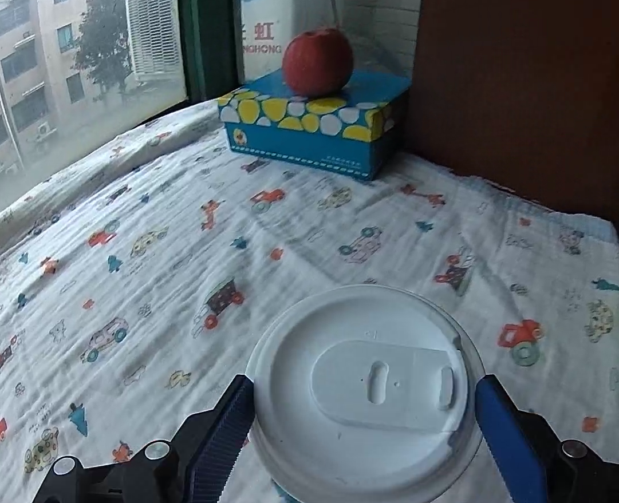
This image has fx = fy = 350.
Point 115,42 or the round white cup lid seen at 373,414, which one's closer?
the round white cup lid seen at 373,414
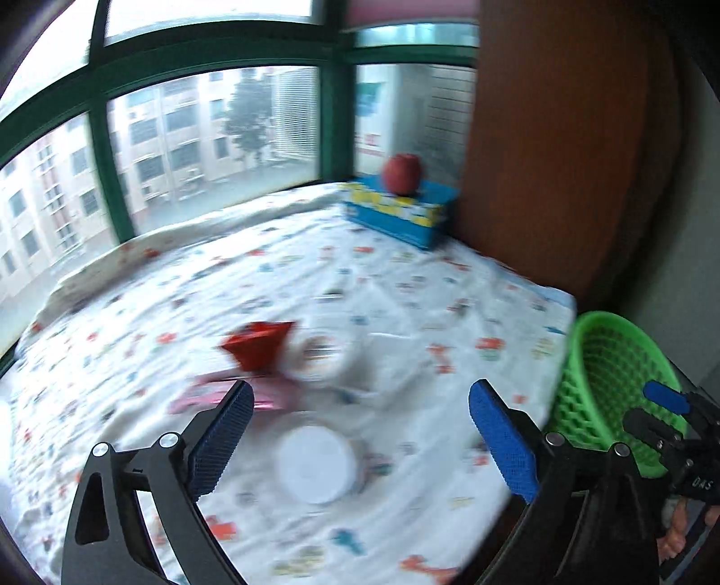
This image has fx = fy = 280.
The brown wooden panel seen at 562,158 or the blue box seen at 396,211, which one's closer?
the brown wooden panel
